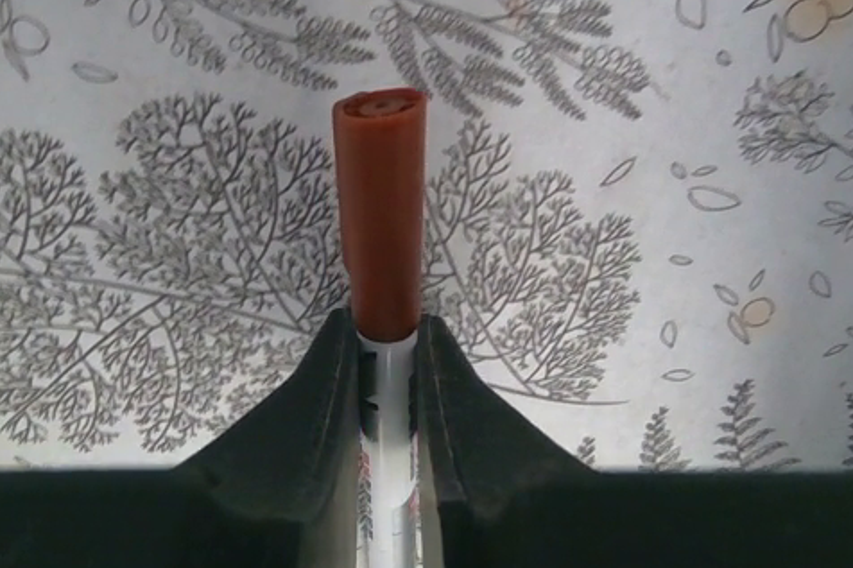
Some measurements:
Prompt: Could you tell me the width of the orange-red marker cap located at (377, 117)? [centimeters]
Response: About 1.2 centimeters across.

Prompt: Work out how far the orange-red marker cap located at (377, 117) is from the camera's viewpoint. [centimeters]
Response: The camera is 9.7 centimeters from the orange-red marker cap located at (377, 117).

